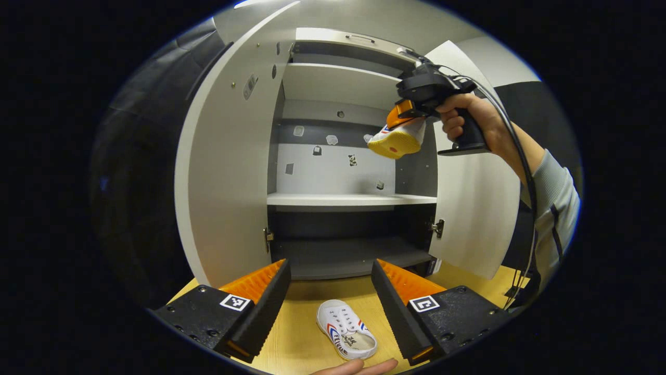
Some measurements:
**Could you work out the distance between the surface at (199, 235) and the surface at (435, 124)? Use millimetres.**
579 mm.

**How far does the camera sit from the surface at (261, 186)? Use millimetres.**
290 mm.

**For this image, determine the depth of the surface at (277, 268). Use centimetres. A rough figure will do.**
12 cm.

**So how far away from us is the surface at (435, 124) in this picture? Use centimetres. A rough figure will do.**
40 cm.

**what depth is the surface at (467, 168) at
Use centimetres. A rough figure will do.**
30 cm.

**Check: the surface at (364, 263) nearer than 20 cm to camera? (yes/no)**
No.

